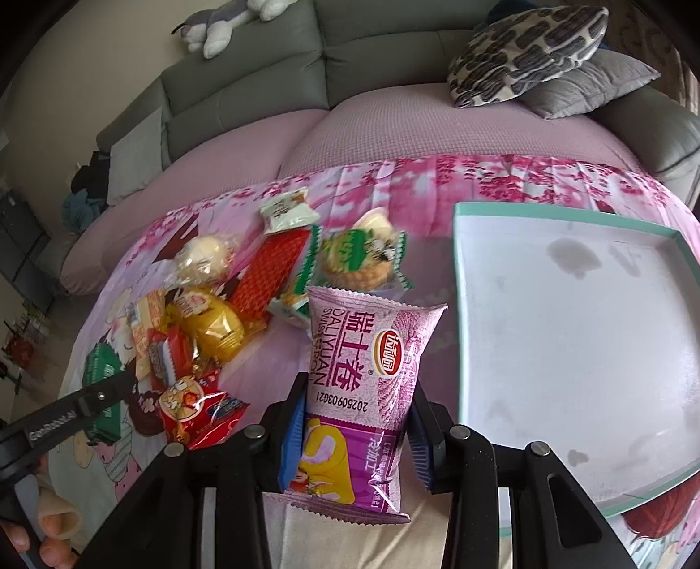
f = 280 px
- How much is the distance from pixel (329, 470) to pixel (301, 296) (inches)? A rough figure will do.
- roughly 5 inches
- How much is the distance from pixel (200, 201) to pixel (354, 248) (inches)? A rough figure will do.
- roughly 16 inches
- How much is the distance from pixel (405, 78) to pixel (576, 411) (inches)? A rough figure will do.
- roughly 36 inches
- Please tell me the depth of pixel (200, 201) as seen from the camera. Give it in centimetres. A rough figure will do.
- roughly 46 centimetres
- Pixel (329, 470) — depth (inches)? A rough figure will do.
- roughly 3 inches
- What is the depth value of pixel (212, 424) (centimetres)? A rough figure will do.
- roughly 14 centimetres
